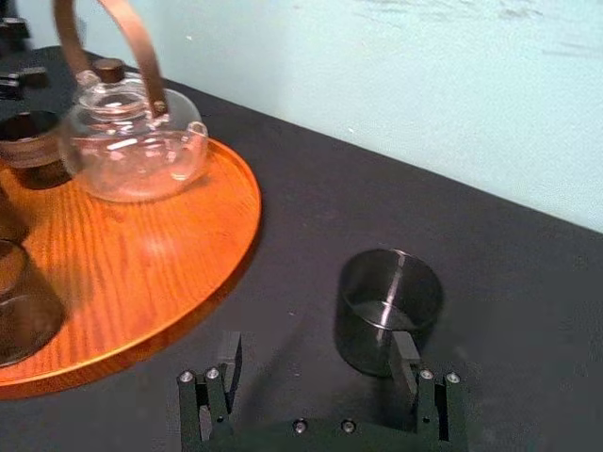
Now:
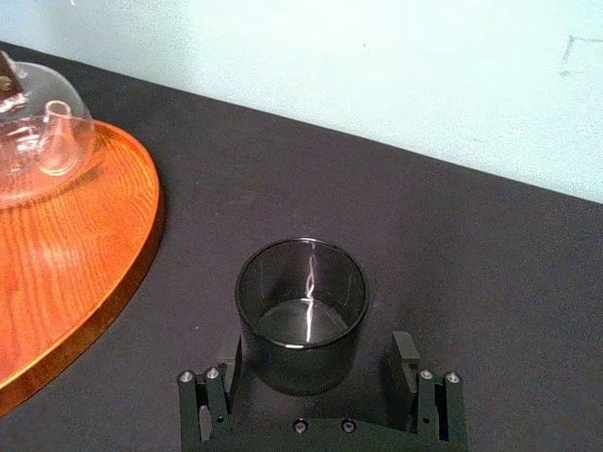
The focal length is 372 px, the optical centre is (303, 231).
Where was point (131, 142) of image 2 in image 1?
[235, 158]
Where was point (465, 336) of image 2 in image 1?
[519, 348]
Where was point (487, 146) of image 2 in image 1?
[548, 188]
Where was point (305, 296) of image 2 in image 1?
[384, 299]
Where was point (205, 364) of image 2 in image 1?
[298, 342]
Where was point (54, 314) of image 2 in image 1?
[179, 289]
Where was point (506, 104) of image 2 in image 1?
[569, 153]
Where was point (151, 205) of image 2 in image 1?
[251, 211]
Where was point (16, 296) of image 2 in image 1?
[150, 271]
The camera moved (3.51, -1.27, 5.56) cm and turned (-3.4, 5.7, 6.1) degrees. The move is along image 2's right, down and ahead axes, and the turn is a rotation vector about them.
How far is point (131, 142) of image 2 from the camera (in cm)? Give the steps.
In image 1: (235, 158)
Lens distortion: small
Corrected for the turn = (235, 158) rotated by (3.4, -5.7, -6.1) degrees = (186, 143)
Shift in x = 186 - 131 = 55 px
Pixels from centre = 186 - 303 = -117 px
Depth = (focal length · move right - pixels from centre · move ahead) / shift = (372 · 3.51 - (-117) · 5.56) / 55 = (1305.72 - (-650.52)) / 55 = 1956.24 / 55 = 35.6 cm
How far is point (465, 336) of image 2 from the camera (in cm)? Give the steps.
In image 1: (519, 348)
Lens distortion: small
Corrected for the turn = (519, 348) rotated by (3.4, -5.7, -6.1) degrees = (479, 299)
Shift in y = 299 - 336 = -37 px
Pixels from centre = 299 - 231 = 68 px
Depth = (focal length · move down - pixels from centre · move ahead) / shift = (372 · (-1.27) - 68 · 5.56) / (-37) = (-472.44 - 378.08) / (-37) = -850.52 / (-37) = 23.0 cm
